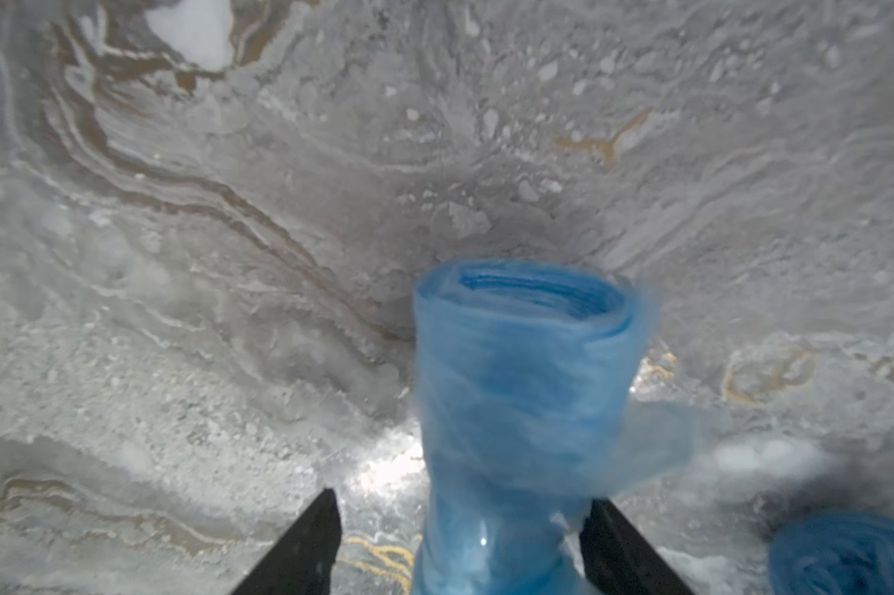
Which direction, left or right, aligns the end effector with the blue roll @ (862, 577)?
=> Looks like right.
